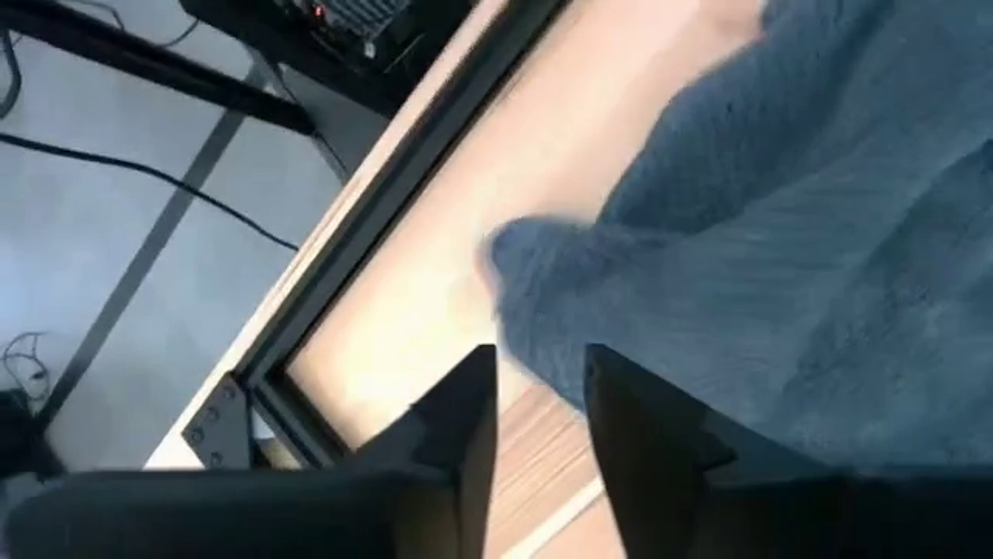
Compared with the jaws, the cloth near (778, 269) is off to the right.
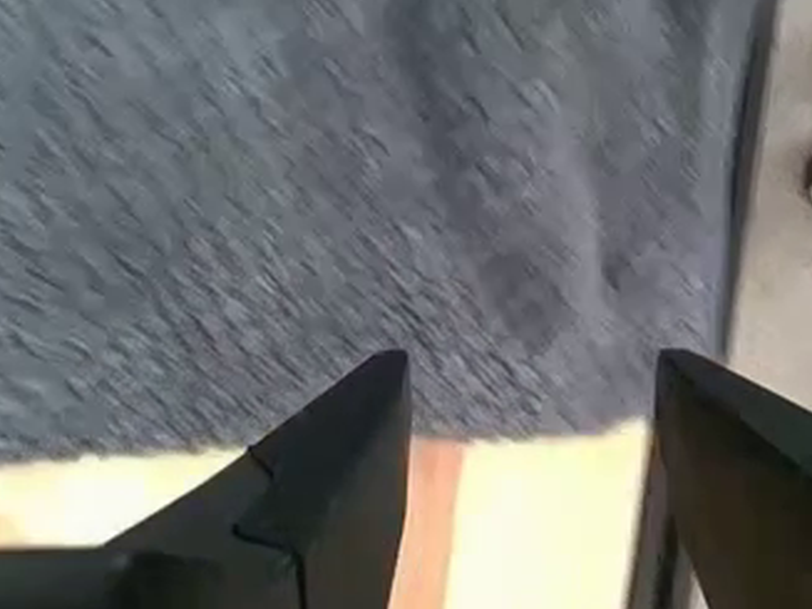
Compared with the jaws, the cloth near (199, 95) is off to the left.
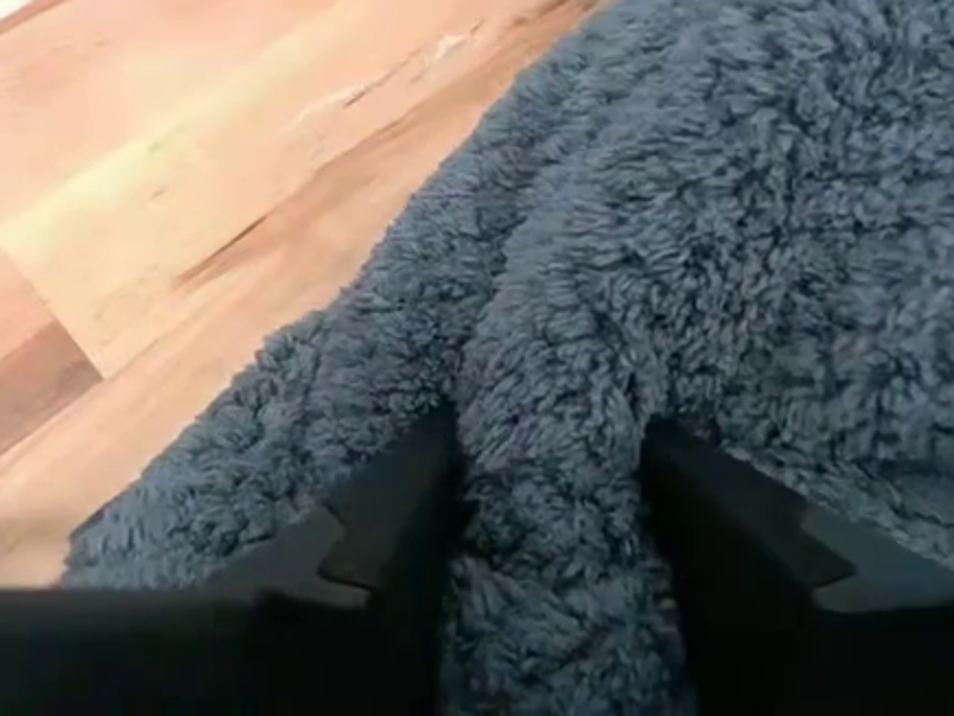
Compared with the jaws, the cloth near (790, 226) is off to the right.
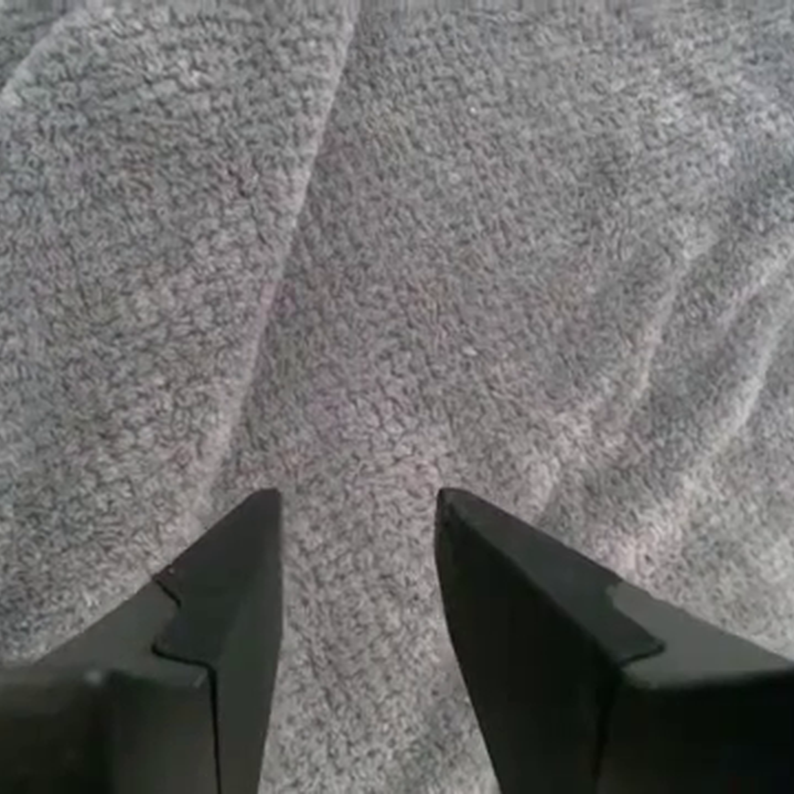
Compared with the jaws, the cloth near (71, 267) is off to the left.
